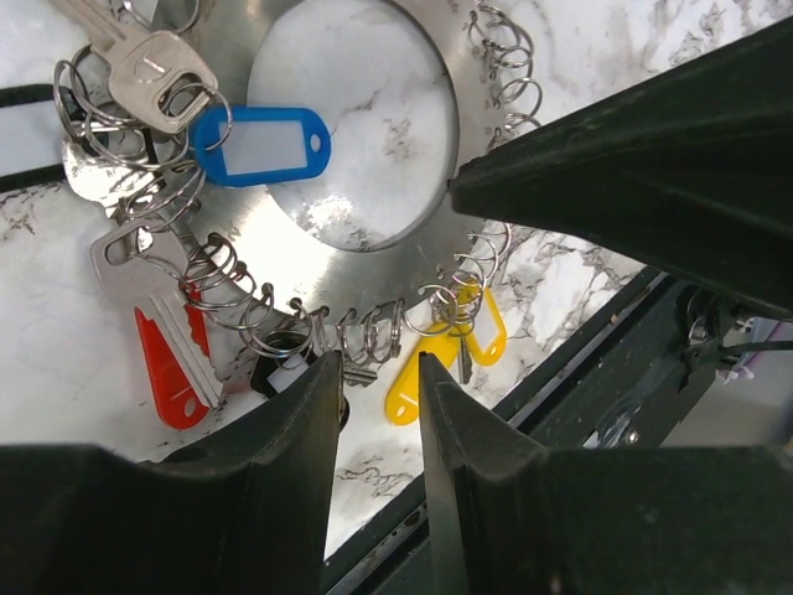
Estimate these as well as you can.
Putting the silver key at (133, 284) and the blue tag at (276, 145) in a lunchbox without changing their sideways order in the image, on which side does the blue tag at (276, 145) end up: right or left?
right
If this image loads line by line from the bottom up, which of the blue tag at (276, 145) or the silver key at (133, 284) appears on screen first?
the silver key
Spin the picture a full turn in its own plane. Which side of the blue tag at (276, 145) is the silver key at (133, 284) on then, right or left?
left
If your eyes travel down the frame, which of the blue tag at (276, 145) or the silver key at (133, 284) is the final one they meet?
the silver key
